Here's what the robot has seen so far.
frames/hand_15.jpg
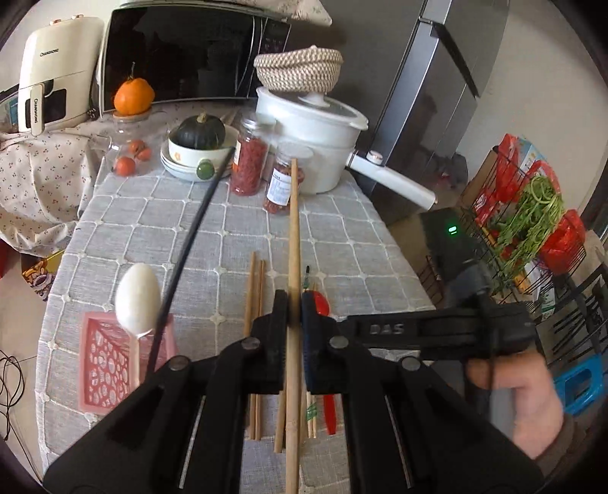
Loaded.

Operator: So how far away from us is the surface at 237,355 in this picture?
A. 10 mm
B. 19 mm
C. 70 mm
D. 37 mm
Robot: C
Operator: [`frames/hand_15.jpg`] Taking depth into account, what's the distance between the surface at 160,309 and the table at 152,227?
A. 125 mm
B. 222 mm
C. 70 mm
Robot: B
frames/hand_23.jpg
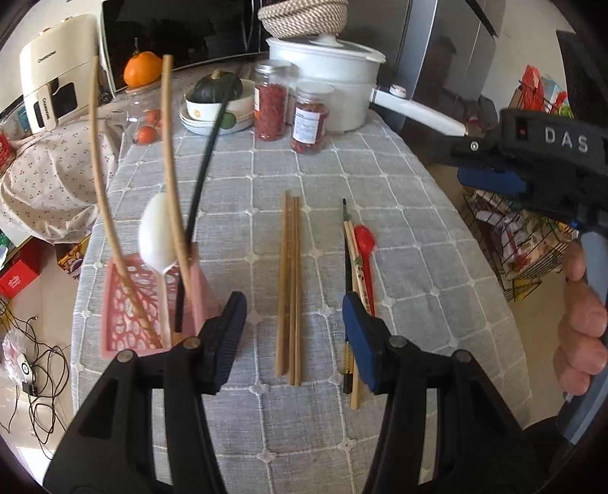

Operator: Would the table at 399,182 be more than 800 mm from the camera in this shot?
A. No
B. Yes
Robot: A
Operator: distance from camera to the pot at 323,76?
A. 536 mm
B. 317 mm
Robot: B
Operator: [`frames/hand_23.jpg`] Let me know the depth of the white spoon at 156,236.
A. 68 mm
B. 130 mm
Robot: B
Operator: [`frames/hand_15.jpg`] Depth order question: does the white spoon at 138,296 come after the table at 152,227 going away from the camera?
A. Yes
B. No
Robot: B
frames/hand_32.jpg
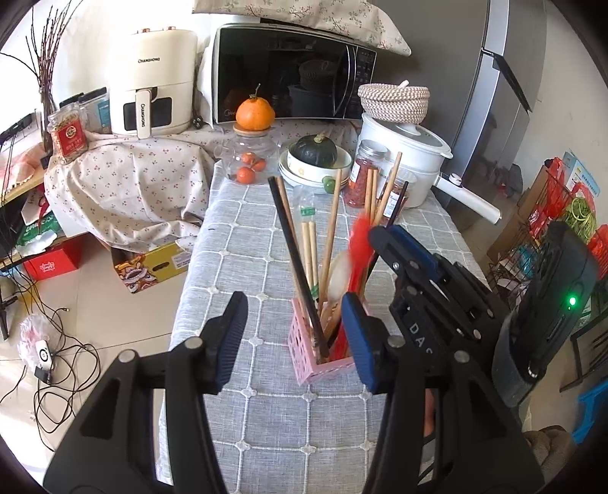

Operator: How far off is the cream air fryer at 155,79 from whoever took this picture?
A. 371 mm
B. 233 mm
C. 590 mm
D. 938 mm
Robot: A
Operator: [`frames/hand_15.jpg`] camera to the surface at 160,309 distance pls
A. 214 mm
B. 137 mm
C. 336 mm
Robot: B
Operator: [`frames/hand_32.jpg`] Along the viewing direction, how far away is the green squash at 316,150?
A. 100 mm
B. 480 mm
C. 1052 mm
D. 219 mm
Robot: B
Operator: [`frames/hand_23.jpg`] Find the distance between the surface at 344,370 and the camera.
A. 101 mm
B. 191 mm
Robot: B
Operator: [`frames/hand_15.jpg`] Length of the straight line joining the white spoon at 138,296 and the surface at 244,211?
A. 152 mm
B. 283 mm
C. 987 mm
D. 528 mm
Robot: B
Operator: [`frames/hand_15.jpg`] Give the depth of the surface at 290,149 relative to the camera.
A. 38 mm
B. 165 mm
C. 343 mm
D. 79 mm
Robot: C
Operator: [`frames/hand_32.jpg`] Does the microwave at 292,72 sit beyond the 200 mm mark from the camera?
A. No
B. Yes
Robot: B
